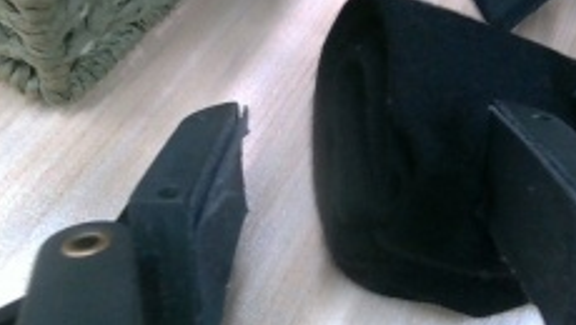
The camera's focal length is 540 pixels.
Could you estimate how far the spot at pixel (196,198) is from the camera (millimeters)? 74
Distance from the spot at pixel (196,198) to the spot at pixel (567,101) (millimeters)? 79
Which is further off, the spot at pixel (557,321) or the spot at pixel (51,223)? spot at pixel (51,223)
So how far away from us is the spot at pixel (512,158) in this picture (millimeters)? 85
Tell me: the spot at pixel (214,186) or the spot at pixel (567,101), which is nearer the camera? spot at pixel (214,186)
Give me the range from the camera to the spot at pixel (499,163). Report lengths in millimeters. 90
